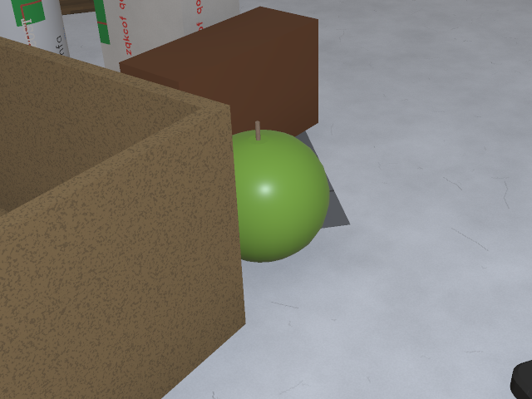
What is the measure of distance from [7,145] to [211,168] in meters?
0.172

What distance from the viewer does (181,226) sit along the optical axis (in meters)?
0.296

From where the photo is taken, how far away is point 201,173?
0.296 m

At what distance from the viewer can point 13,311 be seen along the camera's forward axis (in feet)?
0.782

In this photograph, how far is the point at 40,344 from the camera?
253 mm

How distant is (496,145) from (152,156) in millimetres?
317

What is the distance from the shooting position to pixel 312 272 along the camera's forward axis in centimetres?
39.5

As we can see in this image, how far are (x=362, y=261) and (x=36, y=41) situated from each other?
321 millimetres

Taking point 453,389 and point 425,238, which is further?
point 425,238

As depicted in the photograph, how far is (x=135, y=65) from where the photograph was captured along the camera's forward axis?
446 mm

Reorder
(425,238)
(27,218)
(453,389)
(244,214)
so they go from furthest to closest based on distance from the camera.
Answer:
(425,238) > (244,214) > (453,389) > (27,218)

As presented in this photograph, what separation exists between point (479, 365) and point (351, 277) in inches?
3.36

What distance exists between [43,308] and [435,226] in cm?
25.3

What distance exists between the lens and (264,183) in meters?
0.362

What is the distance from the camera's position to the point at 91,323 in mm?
271

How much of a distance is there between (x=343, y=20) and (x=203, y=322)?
0.497 m

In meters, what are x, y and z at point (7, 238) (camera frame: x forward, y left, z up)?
(0.227, 0.082, -0.012)

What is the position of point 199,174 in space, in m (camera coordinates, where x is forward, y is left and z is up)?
(0.296, 0.027, 0.010)

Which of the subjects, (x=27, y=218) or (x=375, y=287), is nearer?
(x=27, y=218)

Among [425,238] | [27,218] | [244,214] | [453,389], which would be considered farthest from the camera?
[425,238]

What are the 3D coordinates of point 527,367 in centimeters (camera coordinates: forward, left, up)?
(31.3, -11.4, -7.3)

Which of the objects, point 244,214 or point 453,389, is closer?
point 453,389

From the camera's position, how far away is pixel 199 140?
0.947 ft
